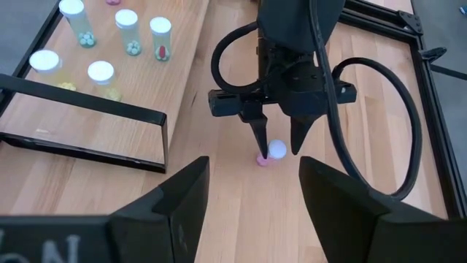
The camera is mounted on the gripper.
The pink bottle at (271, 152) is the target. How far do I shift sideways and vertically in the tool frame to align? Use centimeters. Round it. right by 4, down by 9
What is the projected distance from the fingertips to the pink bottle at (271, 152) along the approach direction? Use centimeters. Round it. 20
